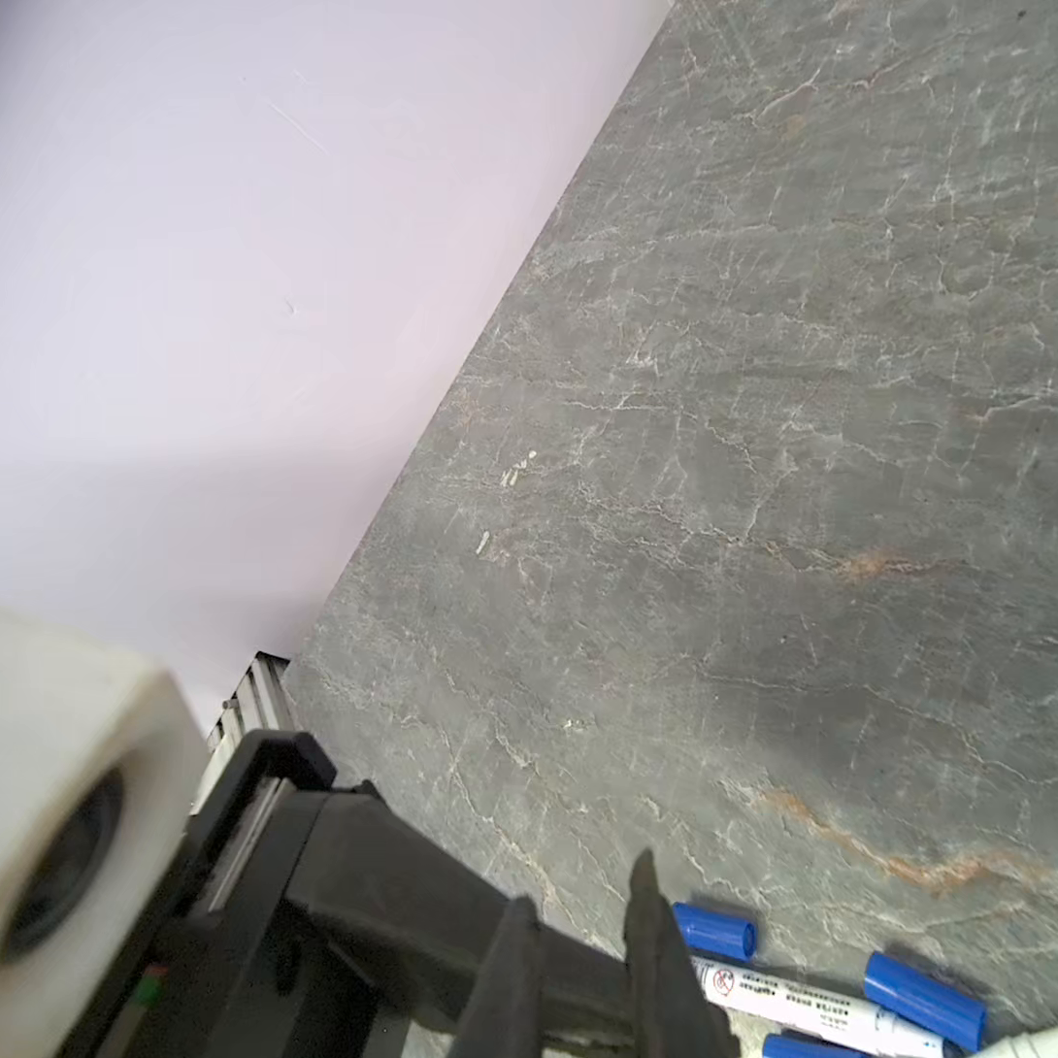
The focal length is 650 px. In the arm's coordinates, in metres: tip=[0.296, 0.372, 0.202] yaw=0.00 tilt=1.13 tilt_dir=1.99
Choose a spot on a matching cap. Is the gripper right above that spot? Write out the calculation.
Matching cap: at (925, 1000)
Where the gripper would land: (941, 938)
Error right in the picture: about -0.006 m
Error up in the picture: about -0.016 m
Picture right, in the arm's axes = (cos(yaw), sin(yaw)) = (cos(0.00), sin(0.00)) = (1.000, 0.000)
Picture up, in the arm's axes = (-sin(yaw), cos(yaw)) = (0.000, 1.000)
Move = error right * picture right + error up * picture up = -0.006 * (1.000, 0.000) + (-0.016) * (0.000, 1.000) = (-0.006, -0.016) m
Target = tip + move = (0.296, 0.372) + (-0.006, -0.016) = (0.290, 0.356) m
Length of the move = sqrt((-0.006)^2 + (-0.016)^2) = 0.017 m
Lined up (within 0.02 m)? 0.017 < 0.02, so yes
